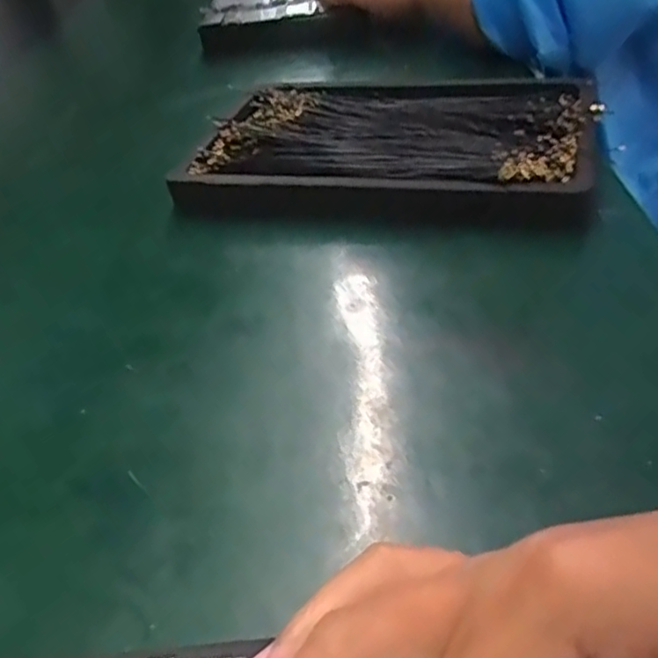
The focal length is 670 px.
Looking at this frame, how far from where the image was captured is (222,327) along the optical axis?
327mm

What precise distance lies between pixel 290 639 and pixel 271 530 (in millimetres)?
79

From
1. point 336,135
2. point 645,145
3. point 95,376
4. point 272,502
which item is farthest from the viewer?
point 645,145

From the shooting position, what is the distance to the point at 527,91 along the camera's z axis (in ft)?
1.453

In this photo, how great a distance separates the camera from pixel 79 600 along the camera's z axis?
0.728 ft

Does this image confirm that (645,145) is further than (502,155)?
Yes

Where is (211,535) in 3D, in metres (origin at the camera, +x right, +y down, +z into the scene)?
(-0.041, 0.073, 0.236)

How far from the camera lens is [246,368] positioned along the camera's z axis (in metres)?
0.301

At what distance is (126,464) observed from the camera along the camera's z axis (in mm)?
265

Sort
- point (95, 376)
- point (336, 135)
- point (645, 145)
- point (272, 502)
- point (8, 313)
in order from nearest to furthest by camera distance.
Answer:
point (272, 502), point (95, 376), point (8, 313), point (336, 135), point (645, 145)

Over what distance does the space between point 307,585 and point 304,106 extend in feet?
1.136

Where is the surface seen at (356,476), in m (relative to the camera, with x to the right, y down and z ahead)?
(0.010, 0.053, 0.240)

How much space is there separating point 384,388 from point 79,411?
0.133m

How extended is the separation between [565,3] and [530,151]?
0.169 meters

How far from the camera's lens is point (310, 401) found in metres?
0.276

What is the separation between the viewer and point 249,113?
0.481 meters

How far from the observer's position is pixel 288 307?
12.89 inches

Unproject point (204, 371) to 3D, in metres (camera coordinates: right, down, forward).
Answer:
(-0.056, 0.019, 0.303)

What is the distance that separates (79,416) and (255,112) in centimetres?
27.9

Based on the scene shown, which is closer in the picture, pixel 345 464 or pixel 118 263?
pixel 345 464

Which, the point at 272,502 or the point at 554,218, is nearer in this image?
the point at 272,502

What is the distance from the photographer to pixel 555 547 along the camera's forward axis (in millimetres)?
128

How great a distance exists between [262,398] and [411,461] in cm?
7.6
